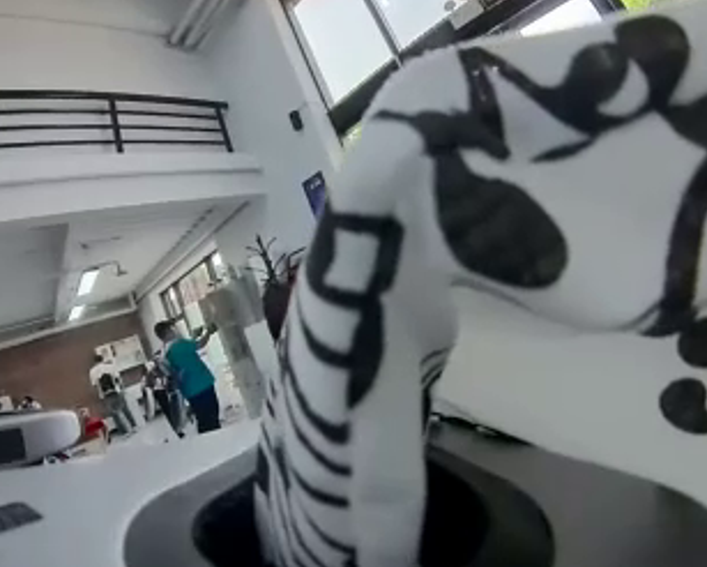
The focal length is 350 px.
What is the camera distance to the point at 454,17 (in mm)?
2219

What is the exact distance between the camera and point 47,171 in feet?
6.92

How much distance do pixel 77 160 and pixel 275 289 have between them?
6.582 ft

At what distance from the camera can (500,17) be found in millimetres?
2039

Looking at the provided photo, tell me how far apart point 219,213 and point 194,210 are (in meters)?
0.34

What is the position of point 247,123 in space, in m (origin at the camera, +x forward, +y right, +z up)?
(3.635, -1.235, 1.826)

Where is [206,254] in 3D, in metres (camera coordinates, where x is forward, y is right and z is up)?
(5.300, -2.361, 0.429)

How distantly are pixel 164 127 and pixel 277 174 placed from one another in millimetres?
1347

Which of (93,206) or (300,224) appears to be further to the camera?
(300,224)

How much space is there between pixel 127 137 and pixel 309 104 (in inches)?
73.90

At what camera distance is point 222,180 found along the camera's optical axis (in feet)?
11.02

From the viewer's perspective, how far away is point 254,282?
3.73 m

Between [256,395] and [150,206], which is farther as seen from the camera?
[256,395]

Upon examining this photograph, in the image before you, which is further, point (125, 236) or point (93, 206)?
point (125, 236)

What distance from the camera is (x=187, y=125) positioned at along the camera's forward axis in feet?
11.26

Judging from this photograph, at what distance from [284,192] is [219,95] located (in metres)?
1.71

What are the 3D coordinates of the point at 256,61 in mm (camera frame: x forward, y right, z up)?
(3321, -1097, 2458)

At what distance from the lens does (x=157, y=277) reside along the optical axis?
6.09 m

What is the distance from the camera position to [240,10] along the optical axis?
3.27 m

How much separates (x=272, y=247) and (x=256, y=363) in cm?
131.0

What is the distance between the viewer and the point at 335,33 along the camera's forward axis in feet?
9.95
